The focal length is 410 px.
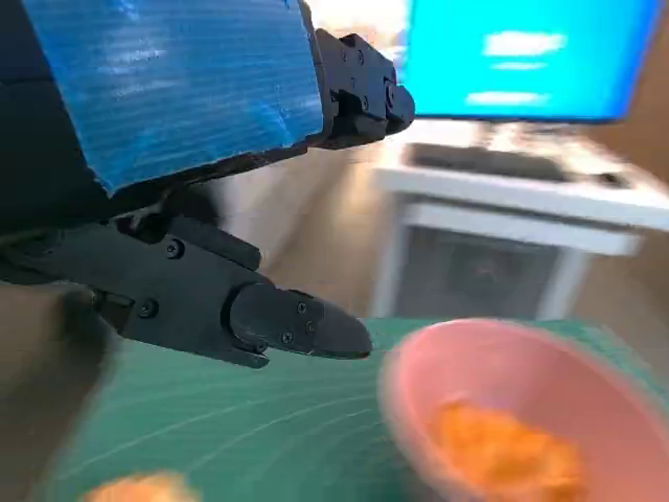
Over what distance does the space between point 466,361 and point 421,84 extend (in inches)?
32.91

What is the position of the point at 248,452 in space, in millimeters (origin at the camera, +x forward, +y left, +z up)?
(337, 70, -164)

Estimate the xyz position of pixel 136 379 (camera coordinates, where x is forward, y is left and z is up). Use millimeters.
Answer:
(393, 190, -121)

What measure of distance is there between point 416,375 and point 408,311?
42.47 inches

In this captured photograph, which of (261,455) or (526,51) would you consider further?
(526,51)

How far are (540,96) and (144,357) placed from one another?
1067 mm

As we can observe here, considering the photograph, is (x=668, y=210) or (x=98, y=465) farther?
(x=668, y=210)

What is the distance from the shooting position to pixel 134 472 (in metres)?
0.311

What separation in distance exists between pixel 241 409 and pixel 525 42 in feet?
3.392

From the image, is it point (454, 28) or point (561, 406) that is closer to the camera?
point (561, 406)

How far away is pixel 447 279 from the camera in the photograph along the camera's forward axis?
4.395 feet

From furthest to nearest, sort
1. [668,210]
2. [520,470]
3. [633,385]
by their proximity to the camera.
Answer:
[668,210]
[633,385]
[520,470]

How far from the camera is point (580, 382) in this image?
33.5 cm

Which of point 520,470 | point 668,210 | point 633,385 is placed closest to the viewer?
point 520,470

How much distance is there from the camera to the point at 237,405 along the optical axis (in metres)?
0.379

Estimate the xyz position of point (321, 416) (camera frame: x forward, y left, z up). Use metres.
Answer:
(0.376, 0.011, -0.150)

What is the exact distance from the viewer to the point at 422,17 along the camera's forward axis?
94.6 cm

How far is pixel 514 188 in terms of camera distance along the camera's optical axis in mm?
967

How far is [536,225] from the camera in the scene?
1.008 m

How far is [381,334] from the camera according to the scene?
49.4 cm

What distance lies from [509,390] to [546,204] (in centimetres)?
73.8

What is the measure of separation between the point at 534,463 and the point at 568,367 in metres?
0.092

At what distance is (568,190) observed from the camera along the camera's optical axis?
3.199ft
